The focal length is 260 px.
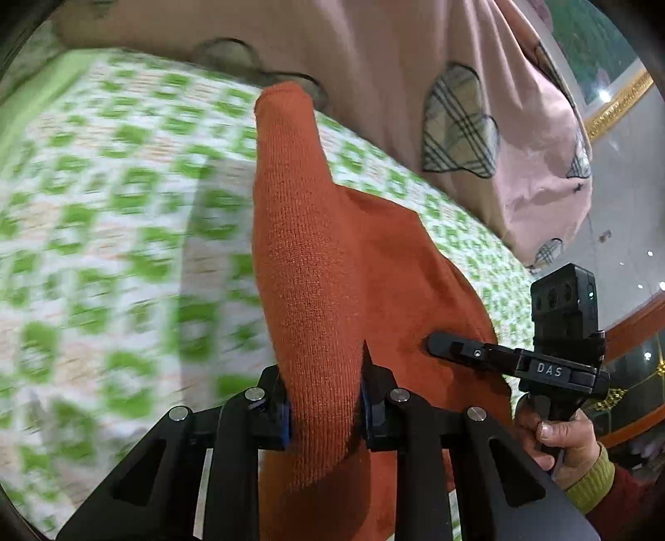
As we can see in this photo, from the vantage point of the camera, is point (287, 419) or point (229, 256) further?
point (229, 256)

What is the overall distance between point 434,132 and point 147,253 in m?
0.39

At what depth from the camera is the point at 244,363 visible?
15.9 centimetres

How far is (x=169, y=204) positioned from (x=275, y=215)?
0.398ft

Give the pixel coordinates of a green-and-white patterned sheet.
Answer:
(104, 208)

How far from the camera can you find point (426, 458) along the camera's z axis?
51 millimetres

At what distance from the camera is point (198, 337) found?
0.488 ft

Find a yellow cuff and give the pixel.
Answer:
[594,481]

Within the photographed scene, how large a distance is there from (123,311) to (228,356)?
0.08 m

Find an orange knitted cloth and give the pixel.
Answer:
(374, 258)

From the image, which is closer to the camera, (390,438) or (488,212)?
(390,438)

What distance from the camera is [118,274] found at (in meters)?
0.13

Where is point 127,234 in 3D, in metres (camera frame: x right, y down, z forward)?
(-0.142, -0.032, 0.139)

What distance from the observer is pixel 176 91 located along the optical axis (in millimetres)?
182

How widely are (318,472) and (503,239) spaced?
61.6 centimetres

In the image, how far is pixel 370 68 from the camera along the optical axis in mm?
229

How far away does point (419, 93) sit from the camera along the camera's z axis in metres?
0.26

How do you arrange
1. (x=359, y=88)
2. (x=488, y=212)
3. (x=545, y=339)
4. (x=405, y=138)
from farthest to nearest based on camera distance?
1. (x=488, y=212)
2. (x=405, y=138)
3. (x=359, y=88)
4. (x=545, y=339)

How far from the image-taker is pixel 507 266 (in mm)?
474

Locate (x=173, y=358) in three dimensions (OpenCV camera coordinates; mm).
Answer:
(-97, 50, 135)
